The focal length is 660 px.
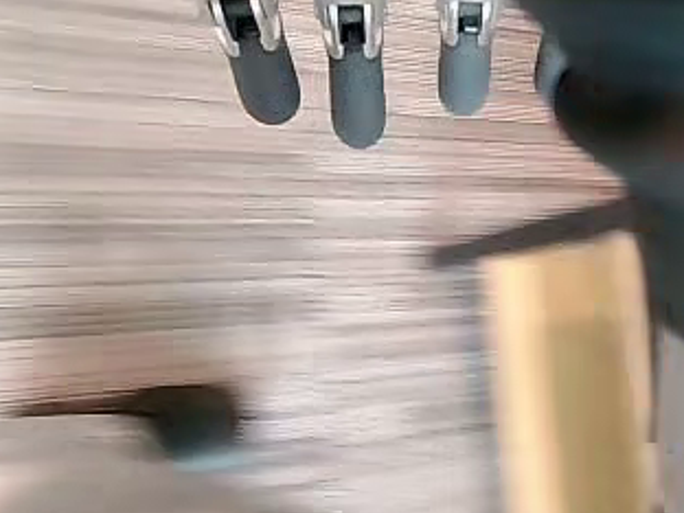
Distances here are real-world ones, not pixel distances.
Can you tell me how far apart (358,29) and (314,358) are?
46.8 cm

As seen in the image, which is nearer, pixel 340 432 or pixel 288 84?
pixel 288 84

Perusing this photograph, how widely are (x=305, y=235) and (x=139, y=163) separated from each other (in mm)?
152

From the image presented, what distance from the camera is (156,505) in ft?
0.536

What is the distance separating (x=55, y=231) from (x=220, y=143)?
0.146 m

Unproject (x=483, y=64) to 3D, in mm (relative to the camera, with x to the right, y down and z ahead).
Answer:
(36, -49, 162)

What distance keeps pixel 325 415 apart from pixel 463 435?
141mm

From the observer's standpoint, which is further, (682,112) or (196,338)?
(196,338)

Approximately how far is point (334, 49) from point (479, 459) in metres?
0.560

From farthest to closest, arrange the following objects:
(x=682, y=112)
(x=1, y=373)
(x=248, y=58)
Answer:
(x=1, y=373), (x=248, y=58), (x=682, y=112)

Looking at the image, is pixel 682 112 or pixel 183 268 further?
pixel 183 268

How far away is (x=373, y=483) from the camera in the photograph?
0.610 m

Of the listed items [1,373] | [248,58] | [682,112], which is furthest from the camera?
[1,373]

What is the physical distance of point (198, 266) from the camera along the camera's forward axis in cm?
56.9

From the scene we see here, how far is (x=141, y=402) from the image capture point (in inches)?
21.70

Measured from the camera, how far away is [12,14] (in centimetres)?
52.9

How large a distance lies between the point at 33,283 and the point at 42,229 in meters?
0.042

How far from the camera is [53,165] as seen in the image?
537 mm

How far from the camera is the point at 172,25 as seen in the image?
0.567 meters

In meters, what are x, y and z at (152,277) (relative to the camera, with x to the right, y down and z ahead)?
(-0.152, 0.015, 0.557)

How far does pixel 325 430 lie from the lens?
598mm

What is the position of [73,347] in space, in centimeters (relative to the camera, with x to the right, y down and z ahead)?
(-20.4, 6.8, 53.8)

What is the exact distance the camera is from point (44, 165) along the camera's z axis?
0.534 meters
